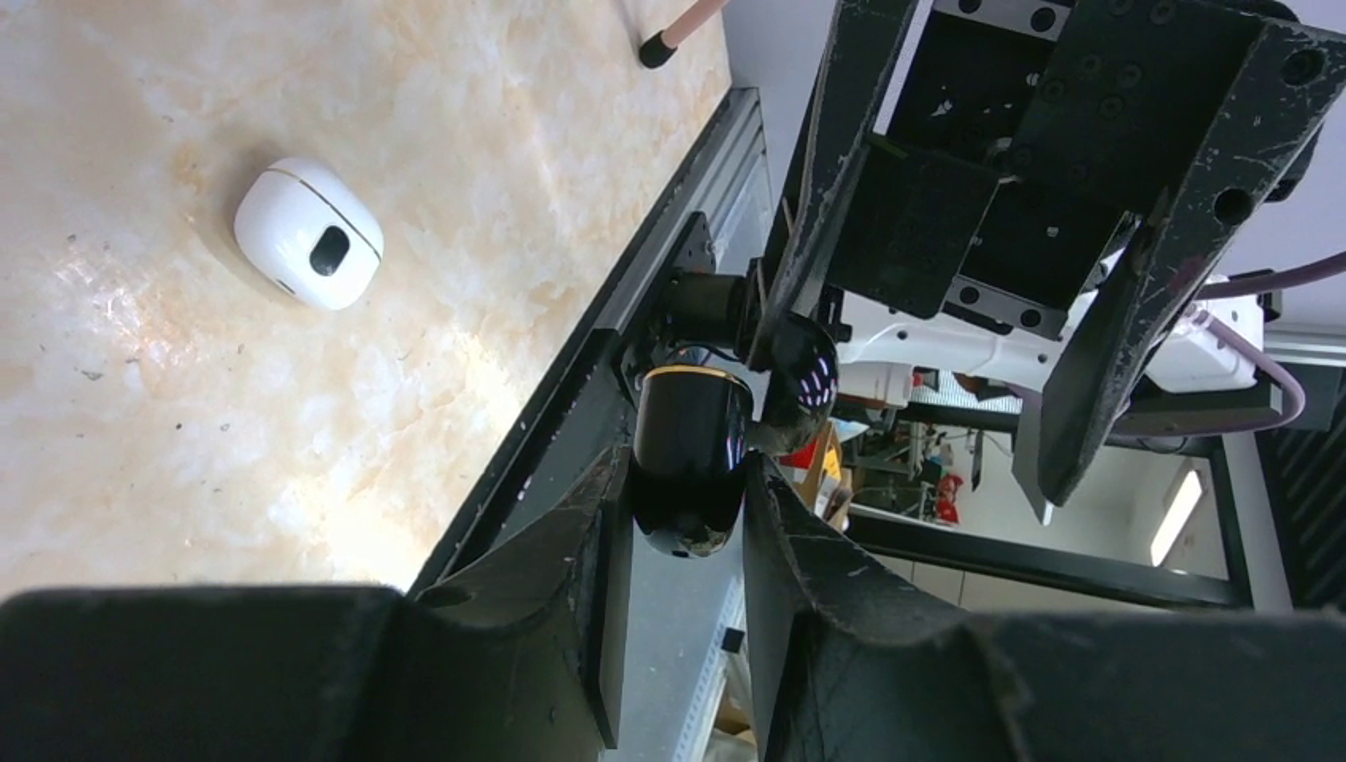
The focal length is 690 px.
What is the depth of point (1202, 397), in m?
0.441
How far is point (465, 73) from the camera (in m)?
0.339
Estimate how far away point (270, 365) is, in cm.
26.0
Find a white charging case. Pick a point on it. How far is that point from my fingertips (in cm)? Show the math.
Where the fingertips would meet: pixel (684, 470), depth ≈ 14.9 cm
White charging case: pixel (305, 229), depth ≈ 24.1 cm
Forward = object depth − fingertip depth = 24.1 − 14.9 = 9.2 cm
Right of the fingertips ≈ -13.4 cm
Down from the fingertips ≈ -7.3 cm
Total distance = √(forward² + right² + down²) = √(9.2² + (-13.4)² + (-7.3)²) = 17.8 cm
